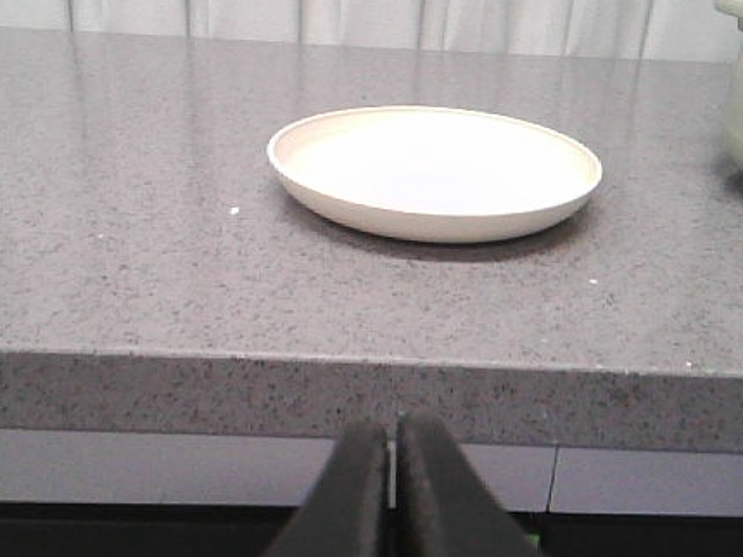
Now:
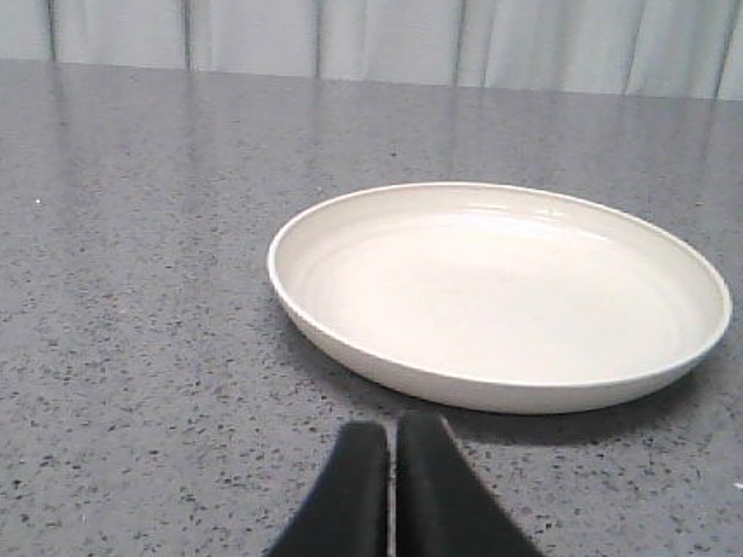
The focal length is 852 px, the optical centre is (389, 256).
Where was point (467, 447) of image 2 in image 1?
[410, 262]
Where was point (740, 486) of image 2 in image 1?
[593, 282]
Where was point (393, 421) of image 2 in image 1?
[360, 249]
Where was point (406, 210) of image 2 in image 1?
[372, 126]
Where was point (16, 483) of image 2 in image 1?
[103, 277]
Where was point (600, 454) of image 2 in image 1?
[501, 266]
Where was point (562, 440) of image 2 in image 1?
[476, 260]
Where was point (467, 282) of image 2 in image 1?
[416, 174]
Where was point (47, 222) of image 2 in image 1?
[91, 140]
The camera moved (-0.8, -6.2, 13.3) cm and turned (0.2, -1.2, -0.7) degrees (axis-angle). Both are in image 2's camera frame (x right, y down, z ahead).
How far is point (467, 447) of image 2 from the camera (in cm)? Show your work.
In image 1: (410, 262)
Lens distortion: small
Corrected for the turn = (410, 262) rotated by (-0.2, 1.2, 0.7) degrees = (428, 265)
Parallax in y = 265 - 447 = -182 px
Pixels from centre = 265 - 256 = 9 px
Depth = (focal length * move down - pixels from centre * move ahead) / parallax = (852 * (-6.2) - 9 * 13.3) / (-182) = (-5282.4 - 119.7) / (-182) = -5402.1 / (-182) = 29.7 cm
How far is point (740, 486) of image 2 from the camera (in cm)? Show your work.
In image 1: (593, 282)
Lens distortion: small
Corrected for the turn = (593, 282) rotated by (-0.2, 1.2, 0.7) degrees = (612, 288)
Parallax in y = 288 - 486 = -198 px
Pixels from centre = 288 - 256 = 32 px
Depth = (focal length * move down - pixels from centre * move ahead) / parallax = (852 * (-6.2) - 32 * 13.3) / (-198) = (-5282.4 - 425.6) / (-198) = -5708 / (-198) = 28.8 cm
